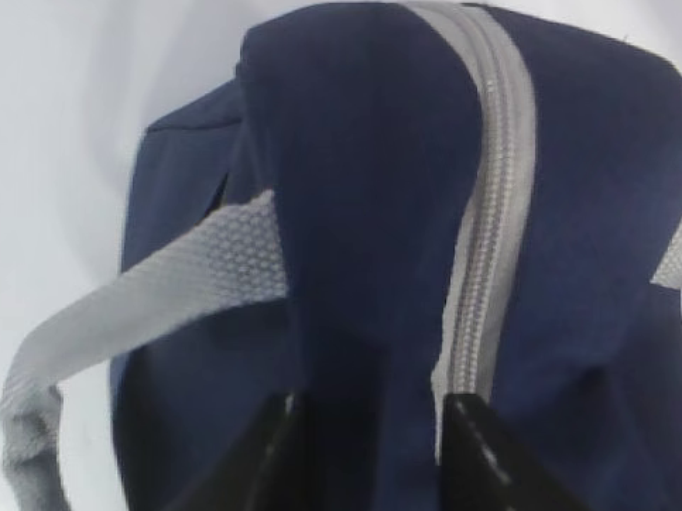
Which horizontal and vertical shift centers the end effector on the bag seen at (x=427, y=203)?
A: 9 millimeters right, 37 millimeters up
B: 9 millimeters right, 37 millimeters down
A: 9 millimeters right, 37 millimeters up

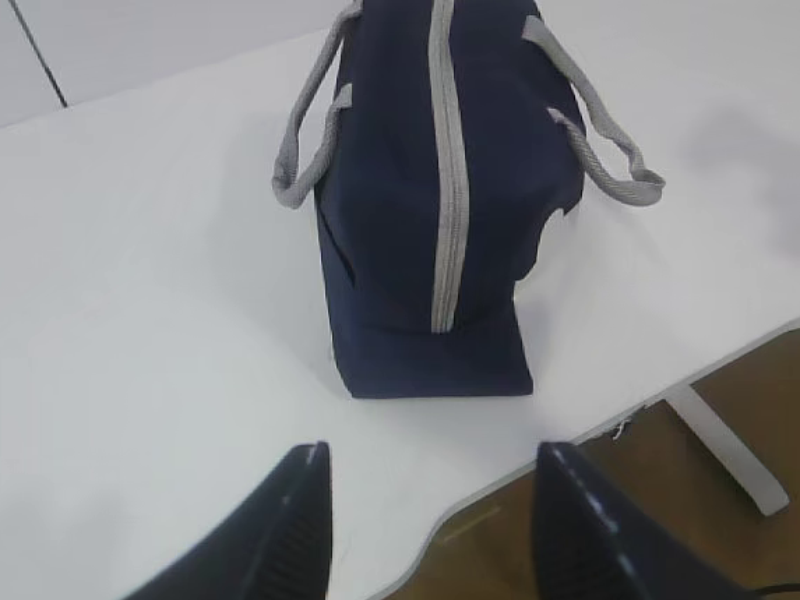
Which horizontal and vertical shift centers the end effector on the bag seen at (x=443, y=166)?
8 millimeters right, 13 millimeters up

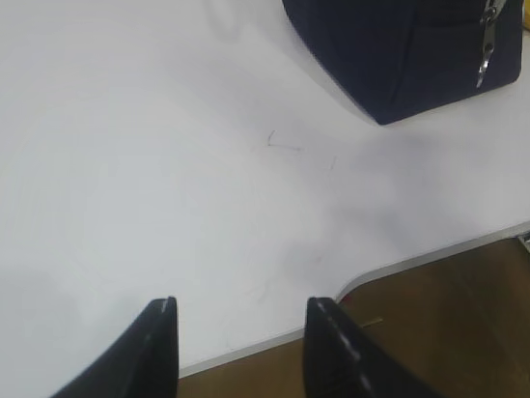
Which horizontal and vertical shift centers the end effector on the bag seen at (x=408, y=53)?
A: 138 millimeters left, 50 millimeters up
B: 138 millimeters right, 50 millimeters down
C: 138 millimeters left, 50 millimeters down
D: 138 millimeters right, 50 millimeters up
D: 138 millimeters right, 50 millimeters up

